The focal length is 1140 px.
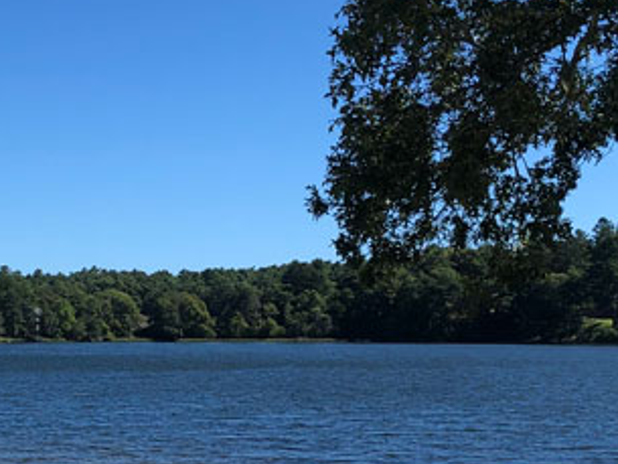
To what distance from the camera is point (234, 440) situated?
31948mm

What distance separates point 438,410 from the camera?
1737 inches

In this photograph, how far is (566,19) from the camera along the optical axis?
12.4 metres

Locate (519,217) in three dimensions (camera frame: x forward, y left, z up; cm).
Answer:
(1394, -238, 12)

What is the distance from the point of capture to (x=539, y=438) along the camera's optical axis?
33.2m

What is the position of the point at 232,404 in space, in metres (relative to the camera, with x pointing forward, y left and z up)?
(47.81, 3.28, -7.30)

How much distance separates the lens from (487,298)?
14440 millimetres

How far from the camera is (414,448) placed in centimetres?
3000

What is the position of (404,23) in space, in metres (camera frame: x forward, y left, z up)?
(12.03, -0.89, 2.05)

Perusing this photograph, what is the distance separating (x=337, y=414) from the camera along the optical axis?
42.0 m

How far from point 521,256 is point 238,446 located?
17552 millimetres

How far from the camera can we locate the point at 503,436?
33.7 meters

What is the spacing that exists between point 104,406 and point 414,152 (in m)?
35.4

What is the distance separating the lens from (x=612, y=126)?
14435 mm

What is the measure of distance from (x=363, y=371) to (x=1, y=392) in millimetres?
31762
